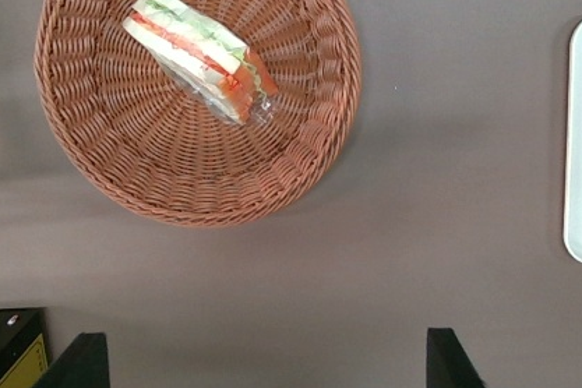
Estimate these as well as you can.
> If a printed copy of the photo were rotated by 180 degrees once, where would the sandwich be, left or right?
right
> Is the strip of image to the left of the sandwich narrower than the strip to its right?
yes
